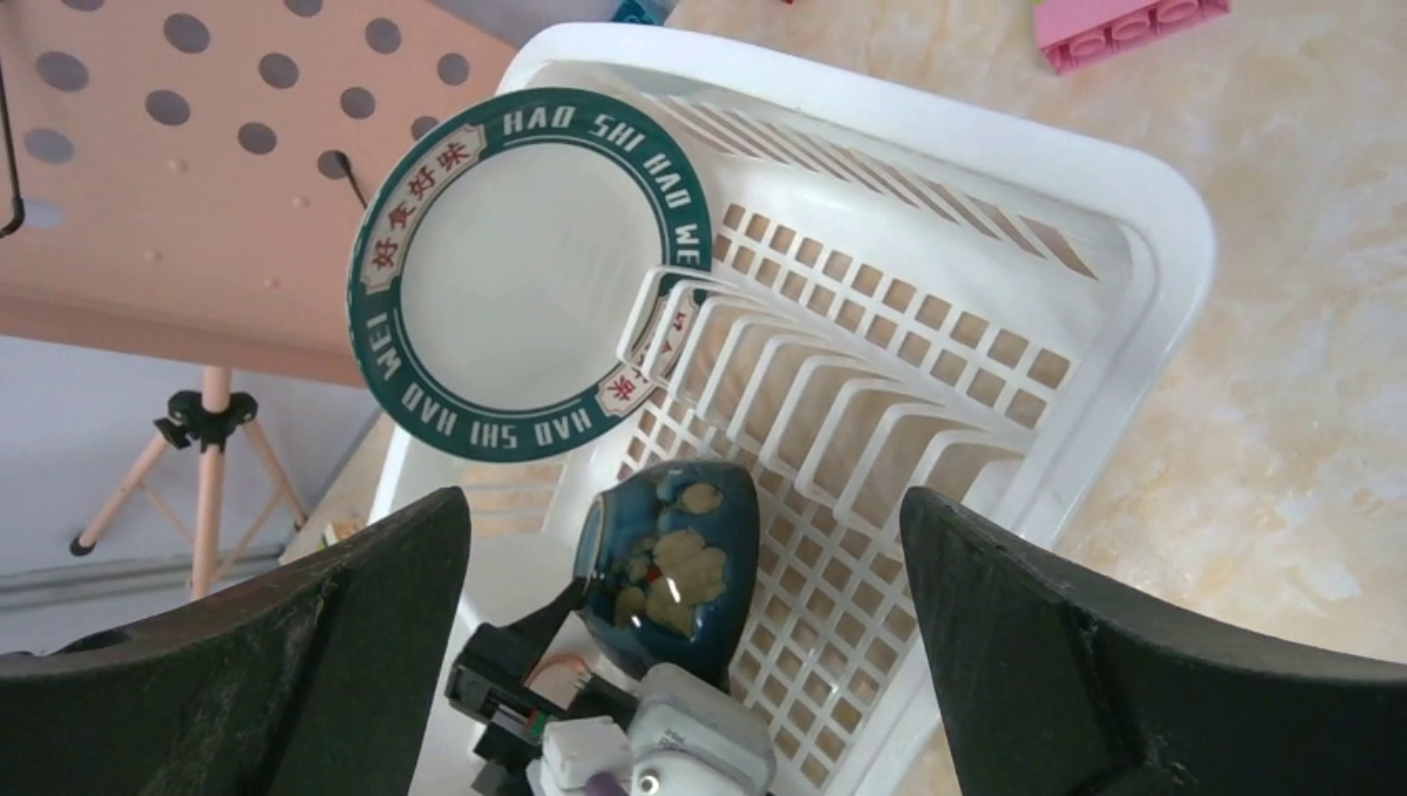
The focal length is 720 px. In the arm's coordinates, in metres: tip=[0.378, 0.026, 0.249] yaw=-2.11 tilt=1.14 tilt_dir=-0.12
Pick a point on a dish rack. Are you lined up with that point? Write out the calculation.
Dish rack: pixel (954, 286)
Going straight down, the gripper lands at: (1031, 491)
Error right in the image ≈ -0.026 m
Error up in the image ≈ 0.095 m
Image right, in the arm's axes = (cos(yaw), sin(yaw)) = (cos(-2.11), sin(-2.11)) = (-0.513, -0.858)
Image up, in the arm's axes = (-sin(yaw), cos(yaw)) = (0.858, -0.513)
Move = error right × image right + error up × image up = -0.026 × (-0.513, -0.858) + 0.095 × (0.858, -0.513) = (0.095, -0.026) m
Target = tip + move = (0.378, 0.026) + (0.095, -0.026) = (0.473, 0.000) m
Distance to move = √(0.095² + (-0.026)²) = 0.098 m
Lined up (within 0.02 m)? 0.098 ≥ 0.02, so no
